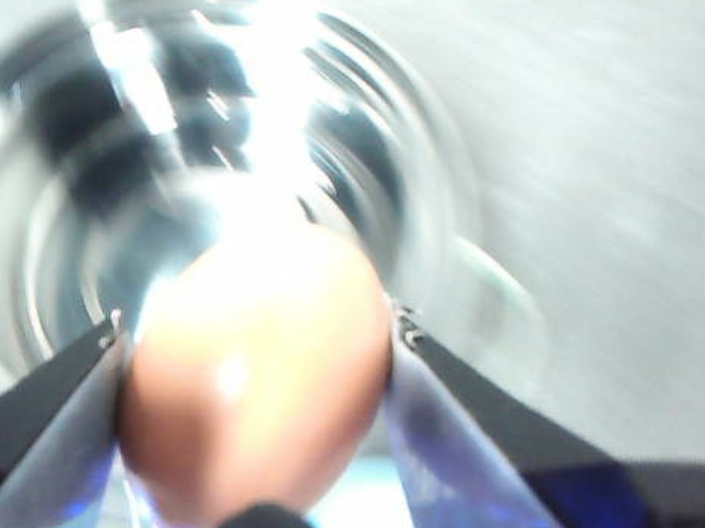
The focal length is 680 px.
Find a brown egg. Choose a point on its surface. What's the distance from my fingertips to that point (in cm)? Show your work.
Where the fingertips would meet: pixel (254, 329), depth ≈ 13.4 cm
Brown egg: pixel (254, 382), depth ≈ 10.3 cm
Forward = object depth − fingertip depth = 10.3 − 13.4 = -3.1 cm
Right of the fingertips ≈ 0.0 cm
Down from the fingertips ≈ 0.2 cm
Distance = √(forward² + right² + down²) = √((-3.1)² + 0.0² + 0.2²) = 3.1 cm
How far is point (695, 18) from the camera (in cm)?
46.3
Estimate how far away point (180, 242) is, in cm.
39.8
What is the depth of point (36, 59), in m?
0.31
